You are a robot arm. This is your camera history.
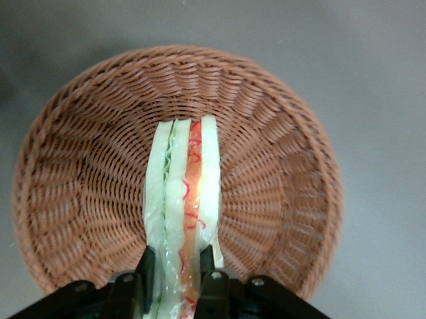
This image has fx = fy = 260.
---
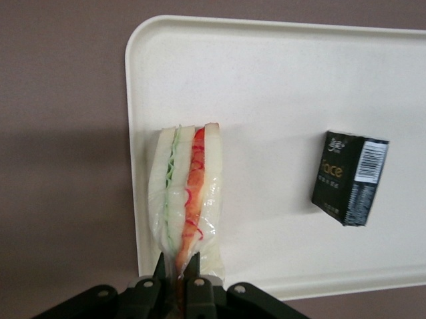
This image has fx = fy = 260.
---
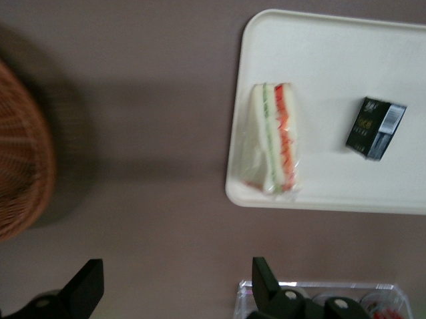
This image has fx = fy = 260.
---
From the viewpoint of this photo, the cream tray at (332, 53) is 33.5 centimetres away.
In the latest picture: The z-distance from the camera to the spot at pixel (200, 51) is 32.9 centimetres.
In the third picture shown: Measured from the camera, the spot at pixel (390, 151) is 38.9 centimetres away.
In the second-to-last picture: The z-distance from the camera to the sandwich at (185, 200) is 14.8 centimetres.
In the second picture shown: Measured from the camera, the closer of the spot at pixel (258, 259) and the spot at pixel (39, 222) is the spot at pixel (39, 222).
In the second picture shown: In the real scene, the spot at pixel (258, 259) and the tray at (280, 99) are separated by 16.3 centimetres, point to point.
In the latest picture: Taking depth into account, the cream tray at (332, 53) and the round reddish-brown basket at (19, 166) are 44.9 centimetres apart.
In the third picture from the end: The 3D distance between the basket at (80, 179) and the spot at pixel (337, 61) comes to 29.4 centimetres.
